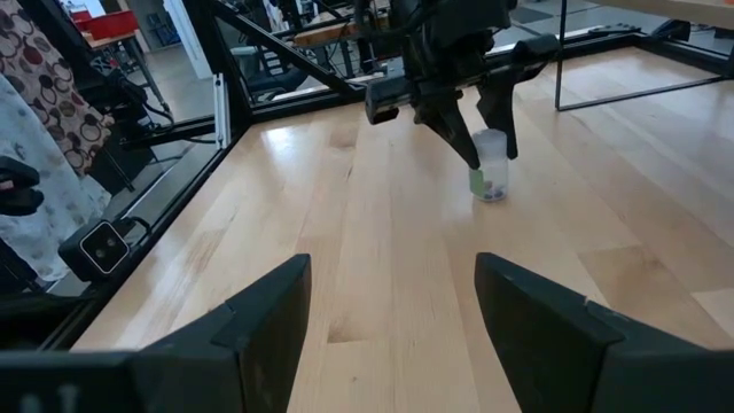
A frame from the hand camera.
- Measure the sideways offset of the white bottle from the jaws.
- right: 10.4 centimeters
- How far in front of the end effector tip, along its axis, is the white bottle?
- 23.5 centimeters
